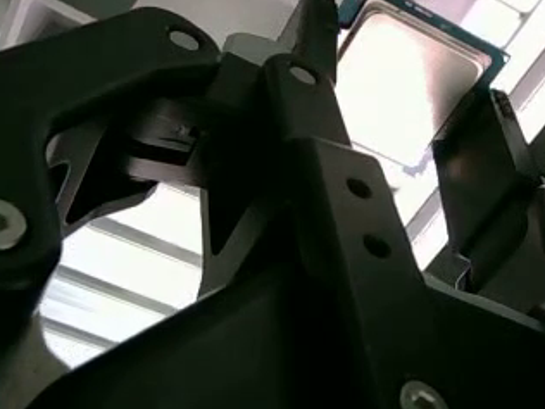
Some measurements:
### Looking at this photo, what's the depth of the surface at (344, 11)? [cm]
13.6 centimetres

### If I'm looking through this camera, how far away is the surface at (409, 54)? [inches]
5.4 inches

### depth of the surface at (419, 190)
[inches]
12.0 inches

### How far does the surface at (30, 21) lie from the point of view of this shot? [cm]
22.9 centimetres

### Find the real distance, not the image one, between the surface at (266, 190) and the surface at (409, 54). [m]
0.058 metres

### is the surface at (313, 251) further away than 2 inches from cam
yes

